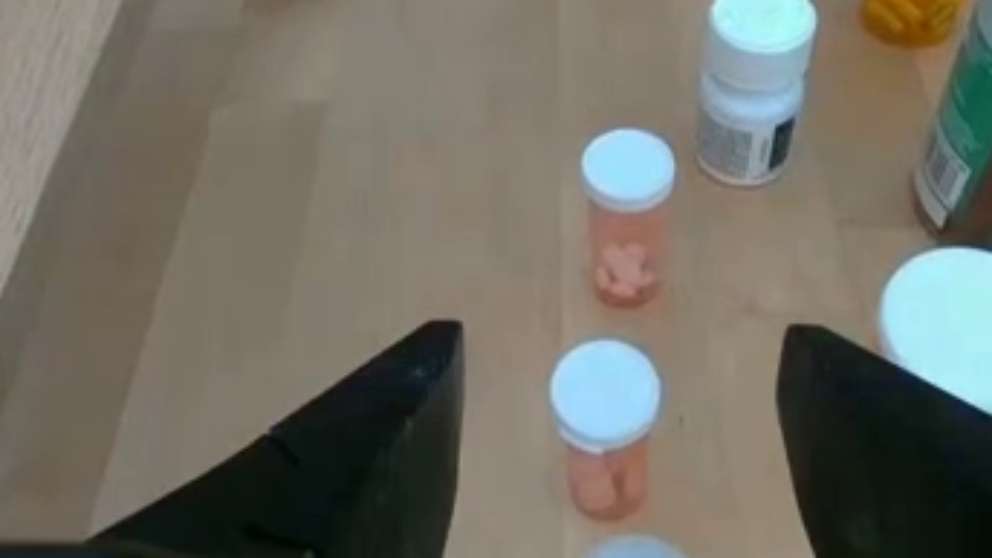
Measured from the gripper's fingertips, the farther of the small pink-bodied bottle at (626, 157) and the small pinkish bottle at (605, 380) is the small pink-bodied bottle.
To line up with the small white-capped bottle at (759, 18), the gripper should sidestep right.
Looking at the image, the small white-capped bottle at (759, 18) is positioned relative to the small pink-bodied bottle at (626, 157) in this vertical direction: up.
